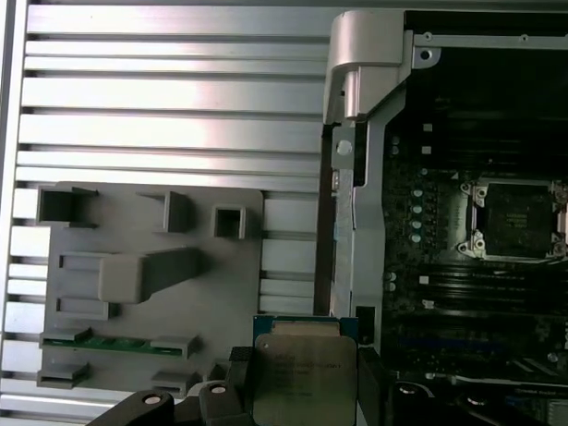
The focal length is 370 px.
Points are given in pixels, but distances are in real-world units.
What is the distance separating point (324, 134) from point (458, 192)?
0.439 ft

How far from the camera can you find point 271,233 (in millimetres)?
365

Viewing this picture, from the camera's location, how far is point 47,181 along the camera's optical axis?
0.384 m

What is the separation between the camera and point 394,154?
338 millimetres

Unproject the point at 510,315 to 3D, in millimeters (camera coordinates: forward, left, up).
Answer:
(327, -204, -92)

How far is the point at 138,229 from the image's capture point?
36.7 centimetres

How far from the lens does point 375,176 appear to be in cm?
20.8

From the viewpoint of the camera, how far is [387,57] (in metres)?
0.195

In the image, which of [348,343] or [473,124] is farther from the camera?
[473,124]

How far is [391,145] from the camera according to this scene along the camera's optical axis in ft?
1.116

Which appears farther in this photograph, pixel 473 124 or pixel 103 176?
pixel 103 176

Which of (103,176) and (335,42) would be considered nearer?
(335,42)

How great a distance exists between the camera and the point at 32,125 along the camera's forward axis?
38.7cm

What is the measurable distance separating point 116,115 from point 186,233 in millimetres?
145

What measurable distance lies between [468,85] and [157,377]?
0.362m

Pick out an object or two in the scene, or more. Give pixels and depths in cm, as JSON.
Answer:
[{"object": "open processor socket", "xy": [514, 219], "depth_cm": 33.0}, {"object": "grey fixture plate", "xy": [156, 269], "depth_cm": 25.3}, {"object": "long green memory stick", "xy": [110, 343], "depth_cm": 34.7}, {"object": "cpu", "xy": [301, 362], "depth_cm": 15.1}]

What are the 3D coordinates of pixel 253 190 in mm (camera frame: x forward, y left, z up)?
(364, 30, 22)

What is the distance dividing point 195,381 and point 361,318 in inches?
9.02
